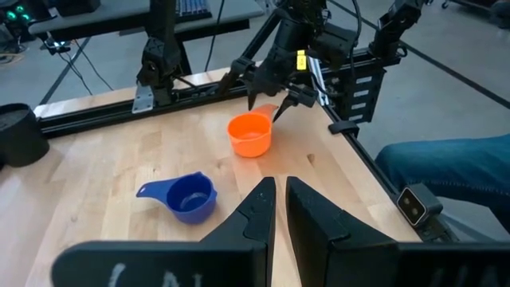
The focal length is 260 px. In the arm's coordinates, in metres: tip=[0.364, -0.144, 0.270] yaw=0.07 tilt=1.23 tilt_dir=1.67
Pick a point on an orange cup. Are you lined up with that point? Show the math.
Orange cup: pixel (250, 127)
Where the gripper would land if lowered vertically: below the picture
Offset right in the picture ≈ -0.044 m
Offset up in the picture ≈ 0.364 m
Picture right, in the arm's axes = (cos(yaw), sin(yaw)) = (cos(0.07), sin(0.07)) = (0.998, 0.070)
Picture up, in the arm's axes = (-sin(yaw), cos(yaw)) = (-0.070, 0.998)
Move = offset right × picture right + offset up × picture up = -0.044 × (0.998, 0.070) + 0.364 × (-0.070, 0.998) = (-0.069, 0.360) m
Goal = tip + move = (0.364, -0.144) + (-0.069, 0.360) = (0.295, 0.216) m
Length of the move = √((-0.069)² + 0.360²) = 0.367 m
Lined up (within 0.02 m)? 0.367 ≥ 0.02, so no
